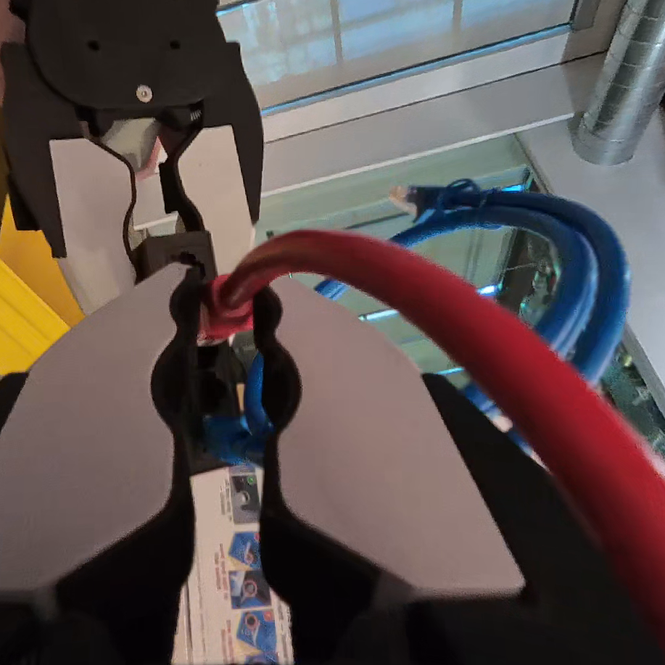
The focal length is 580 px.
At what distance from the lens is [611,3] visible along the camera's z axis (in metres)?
3.441

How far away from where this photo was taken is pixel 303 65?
11.018 ft

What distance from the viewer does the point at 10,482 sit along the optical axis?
0.071m

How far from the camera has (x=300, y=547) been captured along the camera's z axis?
0.235ft

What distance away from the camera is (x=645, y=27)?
2814mm

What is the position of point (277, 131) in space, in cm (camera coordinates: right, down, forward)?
(-39.1, -128.5, 363.8)

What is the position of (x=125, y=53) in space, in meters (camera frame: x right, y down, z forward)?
(-0.074, -0.098, 0.191)

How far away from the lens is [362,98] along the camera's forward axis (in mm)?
3570

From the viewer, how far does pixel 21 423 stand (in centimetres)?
7.9

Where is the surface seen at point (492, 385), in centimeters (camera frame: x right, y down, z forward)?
(1.5, 0.5, 6.4)

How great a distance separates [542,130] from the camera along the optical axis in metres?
3.671

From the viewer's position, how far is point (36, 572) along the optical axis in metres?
0.062
